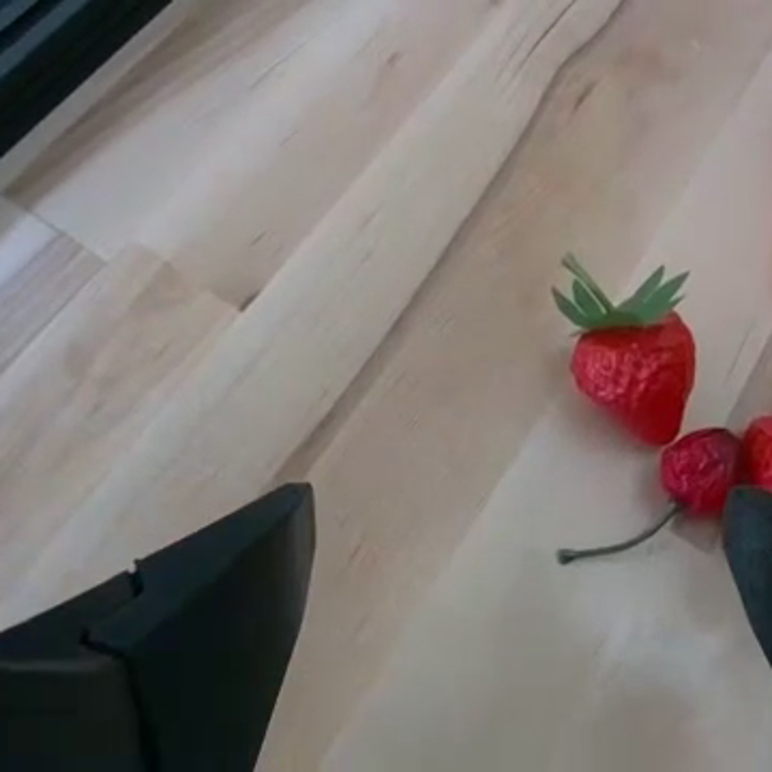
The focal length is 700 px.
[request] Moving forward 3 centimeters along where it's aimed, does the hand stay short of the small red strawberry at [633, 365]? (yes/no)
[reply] Yes.
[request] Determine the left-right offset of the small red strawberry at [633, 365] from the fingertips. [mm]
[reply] right by 33
